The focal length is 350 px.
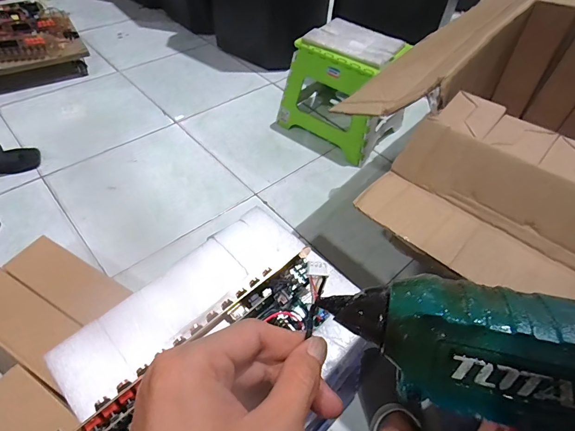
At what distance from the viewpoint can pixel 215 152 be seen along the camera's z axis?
40.01 inches

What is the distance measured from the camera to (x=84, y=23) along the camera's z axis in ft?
4.820

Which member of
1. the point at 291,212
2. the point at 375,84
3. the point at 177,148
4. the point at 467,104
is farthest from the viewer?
the point at 177,148

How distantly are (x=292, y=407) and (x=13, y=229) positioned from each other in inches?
35.93

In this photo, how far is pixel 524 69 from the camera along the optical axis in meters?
0.797

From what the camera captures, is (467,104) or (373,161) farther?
(373,161)

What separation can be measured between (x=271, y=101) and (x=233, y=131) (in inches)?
8.10

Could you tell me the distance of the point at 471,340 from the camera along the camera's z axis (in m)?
0.149

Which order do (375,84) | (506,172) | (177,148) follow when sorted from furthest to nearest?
1. (177,148)
2. (375,84)
3. (506,172)

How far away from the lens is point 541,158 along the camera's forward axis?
1.487ft

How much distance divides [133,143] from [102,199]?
21.8 cm

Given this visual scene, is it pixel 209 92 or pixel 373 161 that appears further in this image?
pixel 209 92

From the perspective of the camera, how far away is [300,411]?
0.148 metres

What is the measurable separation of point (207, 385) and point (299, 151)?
93.9 cm

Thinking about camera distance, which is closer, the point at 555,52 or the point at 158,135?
the point at 555,52

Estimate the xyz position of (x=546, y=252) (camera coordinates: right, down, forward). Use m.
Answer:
(0.315, 0.045, 0.430)

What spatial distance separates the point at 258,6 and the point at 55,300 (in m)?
1.131

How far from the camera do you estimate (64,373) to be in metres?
0.335

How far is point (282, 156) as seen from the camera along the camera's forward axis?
1.022m

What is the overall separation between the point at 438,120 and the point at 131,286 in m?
0.645

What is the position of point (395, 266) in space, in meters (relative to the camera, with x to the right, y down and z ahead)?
(0.239, 0.113, 0.777)

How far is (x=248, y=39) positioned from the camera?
1.308 meters

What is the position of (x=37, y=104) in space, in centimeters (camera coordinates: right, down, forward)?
(-78.7, -34.8, 110.7)
